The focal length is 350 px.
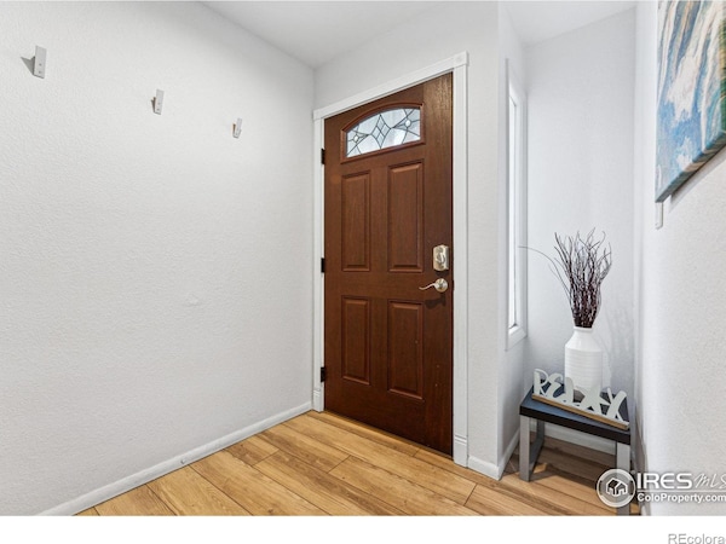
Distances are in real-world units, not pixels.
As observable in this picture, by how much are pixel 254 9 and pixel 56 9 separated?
0.95 meters

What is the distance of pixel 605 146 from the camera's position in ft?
6.71

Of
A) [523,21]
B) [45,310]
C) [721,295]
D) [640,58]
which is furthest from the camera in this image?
[523,21]

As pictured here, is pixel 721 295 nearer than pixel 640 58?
Yes

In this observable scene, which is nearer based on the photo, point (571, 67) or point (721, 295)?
point (721, 295)

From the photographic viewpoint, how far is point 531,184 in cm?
227

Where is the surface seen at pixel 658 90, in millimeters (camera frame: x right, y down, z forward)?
(880, -542, 1057)

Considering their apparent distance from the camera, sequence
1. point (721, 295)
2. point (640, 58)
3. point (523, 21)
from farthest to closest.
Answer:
point (523, 21), point (640, 58), point (721, 295)

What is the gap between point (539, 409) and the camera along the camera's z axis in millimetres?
1728

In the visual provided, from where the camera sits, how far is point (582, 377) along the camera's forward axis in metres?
1.76

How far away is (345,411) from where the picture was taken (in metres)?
2.42

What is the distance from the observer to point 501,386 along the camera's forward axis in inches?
71.7

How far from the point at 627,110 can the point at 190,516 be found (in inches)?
118

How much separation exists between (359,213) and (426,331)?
88cm

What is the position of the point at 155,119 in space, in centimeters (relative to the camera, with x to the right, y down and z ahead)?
(-106, -78, 177)

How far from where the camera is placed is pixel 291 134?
243 centimetres

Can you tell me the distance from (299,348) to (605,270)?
77.5 inches

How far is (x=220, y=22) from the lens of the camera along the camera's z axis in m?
2.04

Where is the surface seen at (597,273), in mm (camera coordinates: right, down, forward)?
(1297, 10, 1965)

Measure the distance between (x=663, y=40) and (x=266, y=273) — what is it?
6.81 feet

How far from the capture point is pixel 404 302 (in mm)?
2135

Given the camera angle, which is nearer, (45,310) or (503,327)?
(45,310)

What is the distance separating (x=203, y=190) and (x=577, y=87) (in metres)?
2.29
